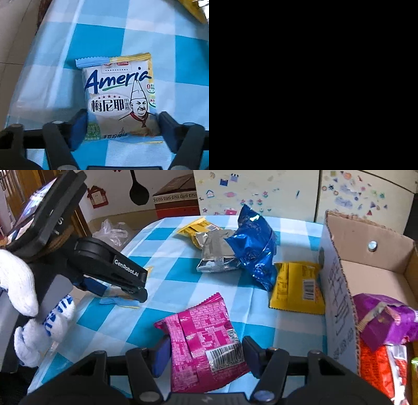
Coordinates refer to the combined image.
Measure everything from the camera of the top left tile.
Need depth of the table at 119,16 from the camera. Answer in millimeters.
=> I'd say 201 millimeters.
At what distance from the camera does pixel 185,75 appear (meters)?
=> Roughly 0.173 meters.
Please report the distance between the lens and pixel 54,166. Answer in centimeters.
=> About 6.7 centimeters.
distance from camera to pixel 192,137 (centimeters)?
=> Close to 8.1 centimeters.
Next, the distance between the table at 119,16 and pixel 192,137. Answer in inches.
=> Roughly 6.2 inches in a straight line.
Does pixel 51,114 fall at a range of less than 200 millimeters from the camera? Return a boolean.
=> true
